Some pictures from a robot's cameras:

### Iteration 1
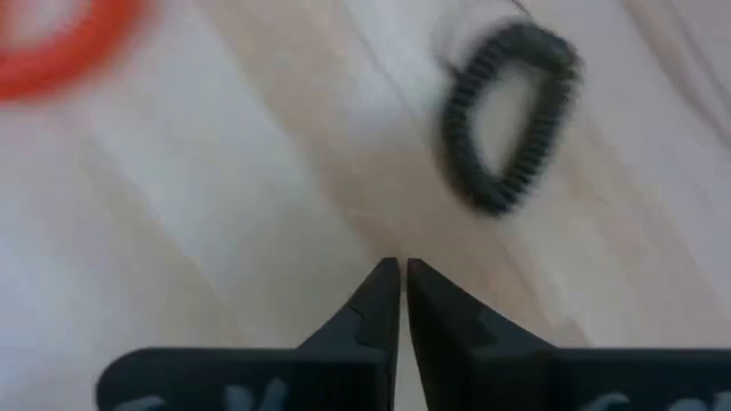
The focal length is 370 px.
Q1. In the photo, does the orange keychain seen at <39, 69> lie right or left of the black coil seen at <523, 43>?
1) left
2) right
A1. 1) left


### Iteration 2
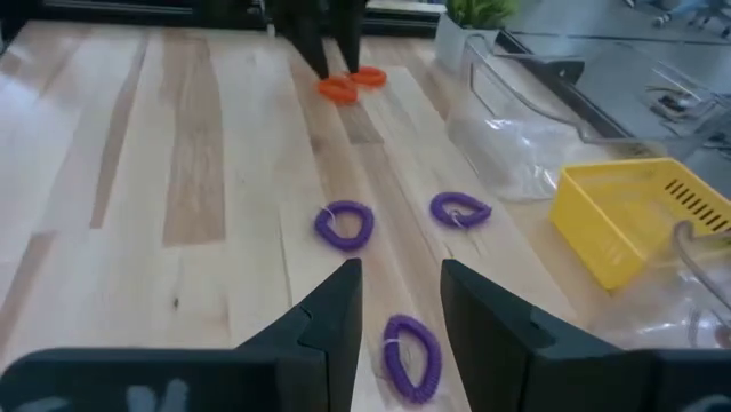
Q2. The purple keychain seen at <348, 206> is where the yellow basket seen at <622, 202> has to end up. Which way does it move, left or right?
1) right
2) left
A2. 2) left

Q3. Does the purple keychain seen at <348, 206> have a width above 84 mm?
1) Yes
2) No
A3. 2) No

